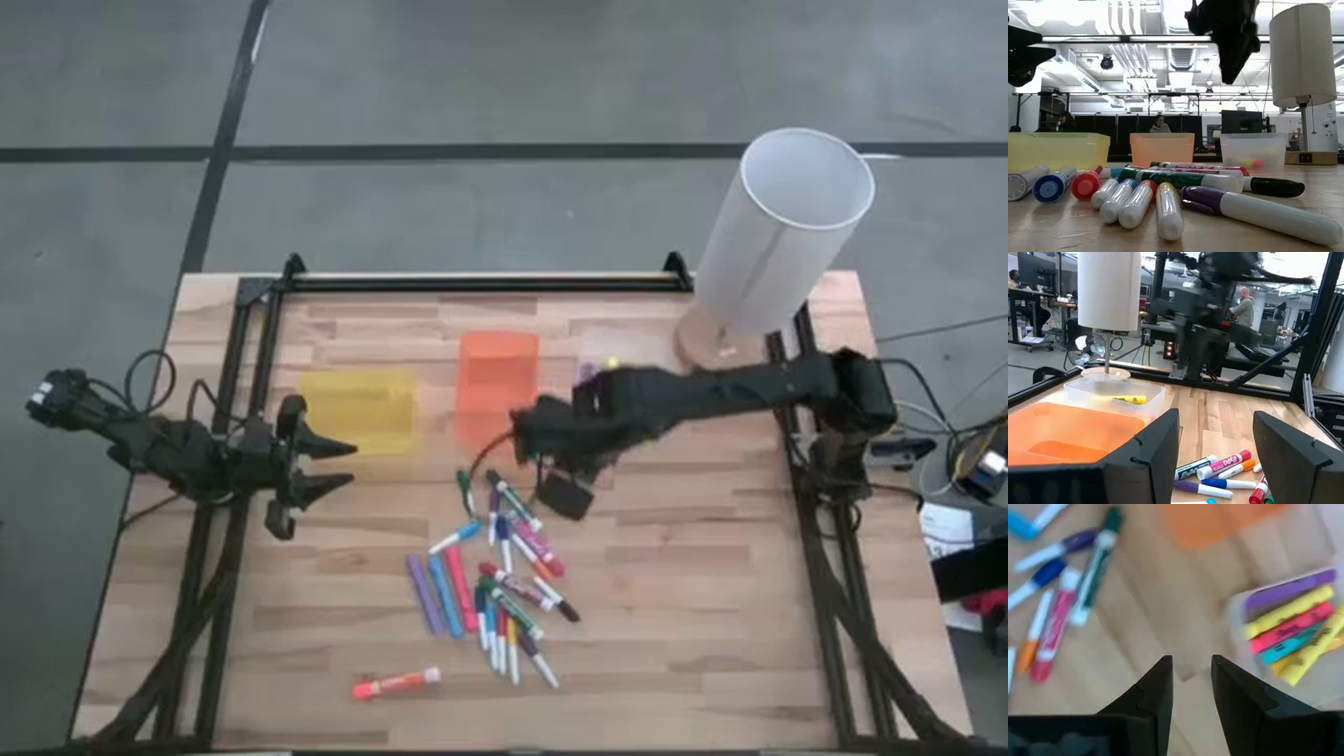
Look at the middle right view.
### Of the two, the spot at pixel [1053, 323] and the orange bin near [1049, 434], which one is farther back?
the spot at pixel [1053, 323]

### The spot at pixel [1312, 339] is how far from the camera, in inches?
25.8 inches

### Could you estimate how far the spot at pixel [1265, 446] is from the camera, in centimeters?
8.8 centimeters

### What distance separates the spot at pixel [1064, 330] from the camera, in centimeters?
378.5 centimeters

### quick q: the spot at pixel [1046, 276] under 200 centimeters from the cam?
no

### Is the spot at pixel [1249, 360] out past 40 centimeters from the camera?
yes

